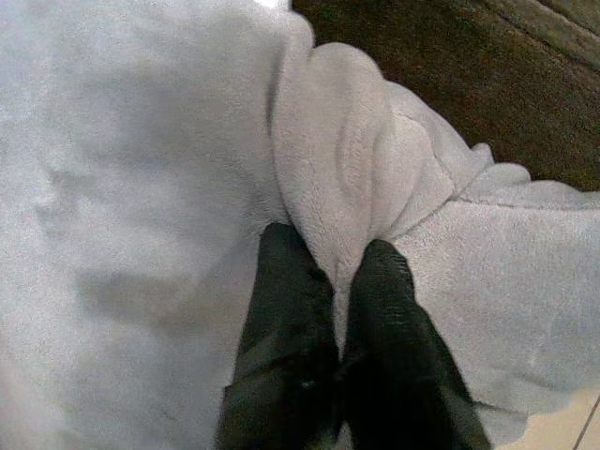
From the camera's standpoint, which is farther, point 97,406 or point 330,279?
point 97,406

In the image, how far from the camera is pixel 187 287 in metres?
0.10

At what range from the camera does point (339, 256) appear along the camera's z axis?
7.1 cm

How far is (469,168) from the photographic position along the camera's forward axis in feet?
0.35

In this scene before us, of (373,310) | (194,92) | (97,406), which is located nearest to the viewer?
(373,310)

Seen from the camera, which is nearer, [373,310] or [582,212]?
[373,310]

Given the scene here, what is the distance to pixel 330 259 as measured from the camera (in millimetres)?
71

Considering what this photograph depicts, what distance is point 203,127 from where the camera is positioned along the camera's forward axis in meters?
0.09

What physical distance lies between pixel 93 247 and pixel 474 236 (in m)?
0.10

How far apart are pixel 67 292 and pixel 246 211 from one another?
0.189 feet

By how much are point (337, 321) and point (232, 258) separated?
0.04 m

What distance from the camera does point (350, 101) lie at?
83 mm

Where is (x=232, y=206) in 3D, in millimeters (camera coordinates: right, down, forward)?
(-17, -4, 95)

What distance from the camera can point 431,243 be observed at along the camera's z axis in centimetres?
10.2

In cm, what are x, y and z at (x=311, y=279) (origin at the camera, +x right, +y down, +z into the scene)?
(0.2, 1.0, 6.6)

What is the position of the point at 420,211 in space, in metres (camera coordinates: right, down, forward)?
(0.032, -0.003, 0.101)

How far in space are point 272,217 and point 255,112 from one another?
2.5cm

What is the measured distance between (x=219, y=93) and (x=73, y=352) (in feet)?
0.28

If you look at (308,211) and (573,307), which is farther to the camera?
(573,307)

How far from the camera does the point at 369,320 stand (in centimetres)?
6.3

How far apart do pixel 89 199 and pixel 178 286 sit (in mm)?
33

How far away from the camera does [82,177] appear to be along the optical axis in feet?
0.33

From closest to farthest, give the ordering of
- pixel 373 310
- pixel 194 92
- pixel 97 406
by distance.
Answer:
pixel 373 310 < pixel 194 92 < pixel 97 406
